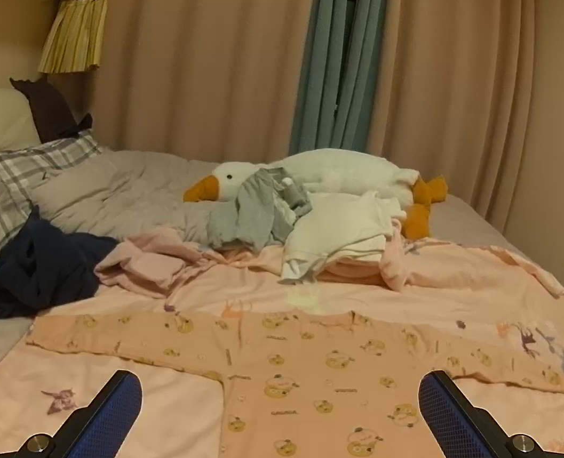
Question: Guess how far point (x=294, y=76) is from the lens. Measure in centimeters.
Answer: Roughly 137.2 centimeters from the viewpoint.

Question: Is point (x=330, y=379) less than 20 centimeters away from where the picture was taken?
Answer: nope

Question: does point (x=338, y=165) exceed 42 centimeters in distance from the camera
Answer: yep

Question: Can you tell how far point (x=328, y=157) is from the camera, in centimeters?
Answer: Its depth is about 107.6 centimeters.

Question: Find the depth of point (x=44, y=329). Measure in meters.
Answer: It's about 0.431 meters away.

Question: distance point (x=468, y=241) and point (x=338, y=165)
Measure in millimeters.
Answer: Roughly 508 millimeters.

